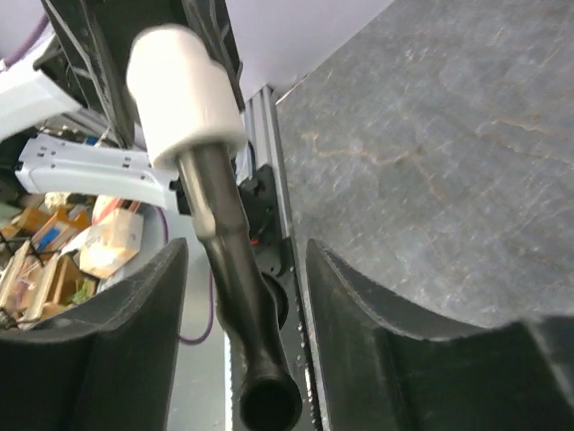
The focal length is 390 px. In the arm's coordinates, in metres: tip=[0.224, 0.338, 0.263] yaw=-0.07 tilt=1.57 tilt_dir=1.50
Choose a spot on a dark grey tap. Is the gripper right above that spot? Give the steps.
Dark grey tap: at (235, 270)
Going straight down, the gripper lands at: (485, 376)
Error right in the image: about 0.010 m (measured in the arm's xy plane; from this camera angle, the point appears left of the landing spot)
Error up in the image: about -0.020 m (measured in the arm's xy plane; from this camera angle, the point appears above the landing spot)
Image right, in the arm's axes = (cos(yaw), sin(yaw)) = (cos(-0.07), sin(-0.07)) = (0.998, -0.070)
Image up, in the arm's axes = (-sin(yaw), cos(yaw)) = (0.070, 0.998)
Move = error right * image right + error up * image up = 0.010 * (0.998, -0.070) + (-0.020) * (0.070, 0.998) = (0.009, -0.021) m
Target = tip + move = (0.224, 0.338) + (0.009, -0.021) = (0.233, 0.317) m
Length of the move = sqrt(0.009^2 + (-0.021)^2) = 0.023 m
Lined up (within 0.02 m)? 0.023 >= 0.02, so no
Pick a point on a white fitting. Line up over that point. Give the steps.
White fitting: at (180, 93)
Going straight down, the gripper lands at: (485, 376)
Error right in the image: about 0.013 m (measured in the arm's xy plane; from this camera angle, the point appears left of the landing spot)
Error up in the image: about 0.037 m
Image right, in the arm's axes = (cos(yaw), sin(yaw)) = (cos(-0.07), sin(-0.07)) = (0.998, -0.070)
Image up, in the arm's axes = (-sin(yaw), cos(yaw)) = (0.070, 0.998)
Move = error right * image right + error up * image up = 0.013 * (0.998, -0.070) + 0.037 * (0.070, 0.998) = (0.016, 0.036) m
Target = tip + move = (0.224, 0.338) + (0.016, 0.036) = (0.240, 0.374) m
Length of the move = sqrt(0.016^2 + 0.036^2) = 0.039 m
Lined up before moving (within 0.02 m)? 0.039 >= 0.02, so no
